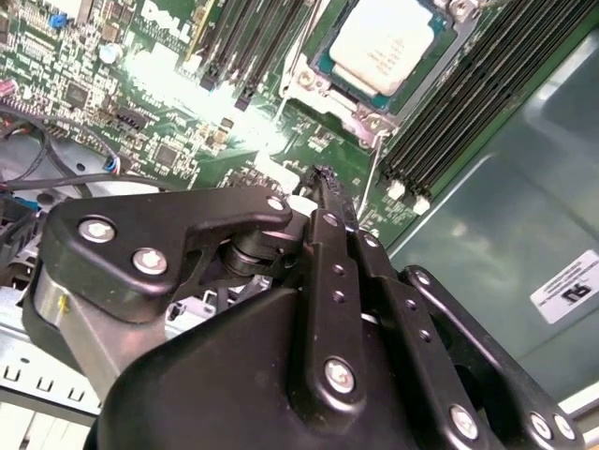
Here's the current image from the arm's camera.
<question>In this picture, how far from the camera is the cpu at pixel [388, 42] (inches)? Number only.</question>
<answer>8</answer>
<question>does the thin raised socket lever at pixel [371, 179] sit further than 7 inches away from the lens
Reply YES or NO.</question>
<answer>YES</answer>
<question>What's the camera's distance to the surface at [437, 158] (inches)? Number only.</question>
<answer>9</answer>
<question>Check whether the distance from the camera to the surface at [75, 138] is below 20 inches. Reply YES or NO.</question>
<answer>YES</answer>
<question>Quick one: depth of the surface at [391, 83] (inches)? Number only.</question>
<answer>8</answer>
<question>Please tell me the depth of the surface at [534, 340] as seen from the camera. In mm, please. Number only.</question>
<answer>146</answer>
